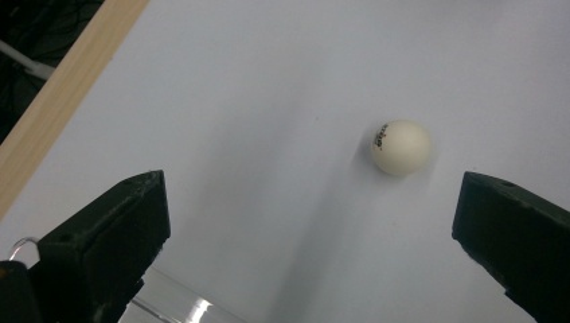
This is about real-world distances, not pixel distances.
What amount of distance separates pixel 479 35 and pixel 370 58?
9.3cm

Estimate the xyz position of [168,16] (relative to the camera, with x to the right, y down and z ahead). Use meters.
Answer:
(-0.132, -0.166, 0.333)

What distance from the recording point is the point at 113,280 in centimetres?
6.1

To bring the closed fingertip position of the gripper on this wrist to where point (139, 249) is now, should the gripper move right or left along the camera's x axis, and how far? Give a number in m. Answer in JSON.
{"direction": "left", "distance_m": 0.045}

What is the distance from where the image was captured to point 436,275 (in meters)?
0.197

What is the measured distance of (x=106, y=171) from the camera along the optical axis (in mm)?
278

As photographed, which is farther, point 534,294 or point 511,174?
point 511,174

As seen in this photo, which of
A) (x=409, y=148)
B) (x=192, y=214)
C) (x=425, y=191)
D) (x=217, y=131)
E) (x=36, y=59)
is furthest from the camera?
(x=36, y=59)

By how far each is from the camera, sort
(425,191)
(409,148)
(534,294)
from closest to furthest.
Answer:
1. (534,294)
2. (409,148)
3. (425,191)

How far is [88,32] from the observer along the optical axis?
1.229 feet

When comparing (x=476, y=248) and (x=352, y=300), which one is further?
(x=352, y=300)

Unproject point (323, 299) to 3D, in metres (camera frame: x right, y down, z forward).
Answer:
(0.028, 0.098, 0.205)

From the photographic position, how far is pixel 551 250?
0.060m

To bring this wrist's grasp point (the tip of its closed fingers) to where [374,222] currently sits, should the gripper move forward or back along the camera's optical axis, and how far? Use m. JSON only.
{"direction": "forward", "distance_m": 0.103}

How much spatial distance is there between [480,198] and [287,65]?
230 millimetres

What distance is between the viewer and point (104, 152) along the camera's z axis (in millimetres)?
286

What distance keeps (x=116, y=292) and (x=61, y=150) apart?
1.012 feet

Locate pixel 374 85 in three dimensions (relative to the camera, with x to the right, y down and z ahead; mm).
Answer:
(79, -66, 252)

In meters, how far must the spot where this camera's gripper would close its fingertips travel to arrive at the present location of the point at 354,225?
0.121

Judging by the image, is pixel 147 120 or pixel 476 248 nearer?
pixel 476 248

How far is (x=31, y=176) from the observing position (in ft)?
0.967

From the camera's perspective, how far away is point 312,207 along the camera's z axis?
22.8 centimetres

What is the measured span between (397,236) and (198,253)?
15.4 centimetres

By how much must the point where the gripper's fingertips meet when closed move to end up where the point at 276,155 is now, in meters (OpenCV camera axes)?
(-0.017, -0.011, 0.136)

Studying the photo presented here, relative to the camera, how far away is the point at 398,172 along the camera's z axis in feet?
0.656

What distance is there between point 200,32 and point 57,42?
153.4 centimetres

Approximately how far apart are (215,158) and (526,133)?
9.68 inches
